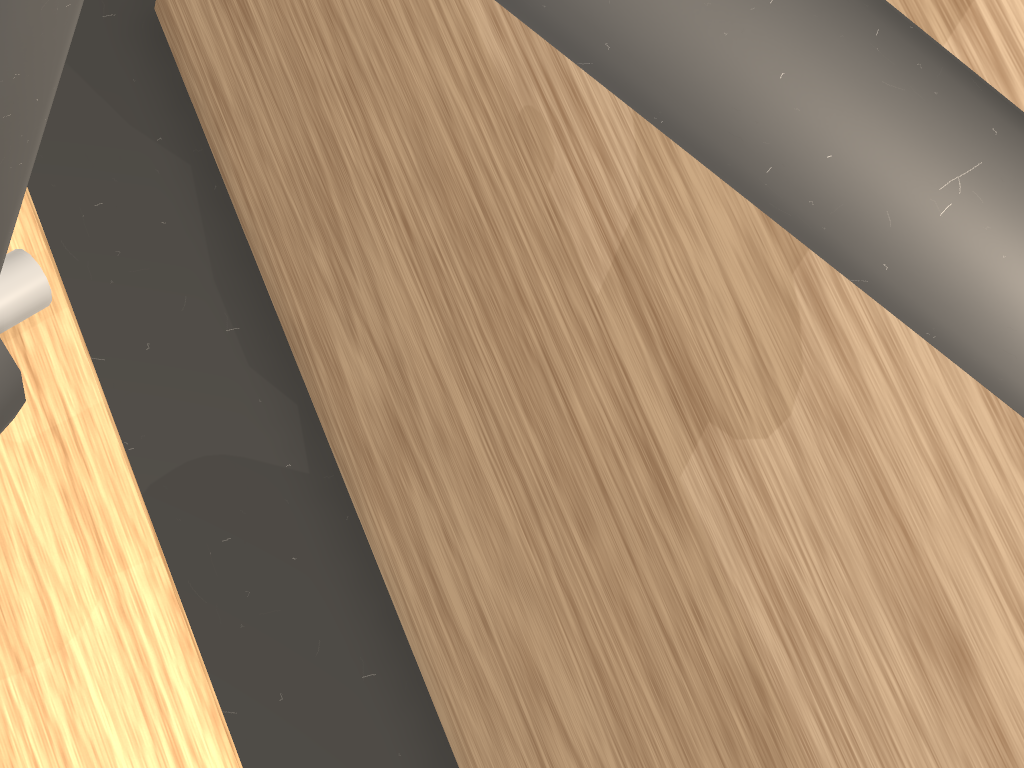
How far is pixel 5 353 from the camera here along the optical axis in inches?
45.45

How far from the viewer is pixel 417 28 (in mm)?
1783

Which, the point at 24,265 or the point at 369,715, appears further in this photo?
the point at 369,715

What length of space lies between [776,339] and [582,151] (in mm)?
198

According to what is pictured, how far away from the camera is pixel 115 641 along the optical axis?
1300 millimetres

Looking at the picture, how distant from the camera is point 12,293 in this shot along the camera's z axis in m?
1.341

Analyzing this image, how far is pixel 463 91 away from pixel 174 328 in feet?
1.425

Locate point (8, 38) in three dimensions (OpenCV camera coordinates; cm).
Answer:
(-13.7, -9.4, 89.8)

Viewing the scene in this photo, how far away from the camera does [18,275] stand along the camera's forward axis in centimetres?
134.4

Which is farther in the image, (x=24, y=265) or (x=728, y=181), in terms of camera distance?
(x=24, y=265)

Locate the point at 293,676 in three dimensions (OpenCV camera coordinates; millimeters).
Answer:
(-133, 177, 2006)

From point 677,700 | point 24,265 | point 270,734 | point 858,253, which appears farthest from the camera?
point 270,734

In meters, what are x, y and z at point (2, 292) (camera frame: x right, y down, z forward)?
(-0.206, -0.037, 1.339)

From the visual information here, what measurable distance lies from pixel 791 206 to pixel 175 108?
145.1cm

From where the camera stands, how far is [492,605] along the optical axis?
1878 millimetres

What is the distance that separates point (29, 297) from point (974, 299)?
64.0cm

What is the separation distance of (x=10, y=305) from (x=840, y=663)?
1.326ft

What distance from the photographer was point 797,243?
55.81 inches

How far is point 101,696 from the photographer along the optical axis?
4.221ft

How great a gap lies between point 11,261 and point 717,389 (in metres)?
0.353

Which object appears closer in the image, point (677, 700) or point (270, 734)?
point (677, 700)

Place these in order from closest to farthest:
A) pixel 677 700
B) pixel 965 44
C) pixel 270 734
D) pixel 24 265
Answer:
pixel 965 44
pixel 24 265
pixel 677 700
pixel 270 734

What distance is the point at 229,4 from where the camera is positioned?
6.827ft
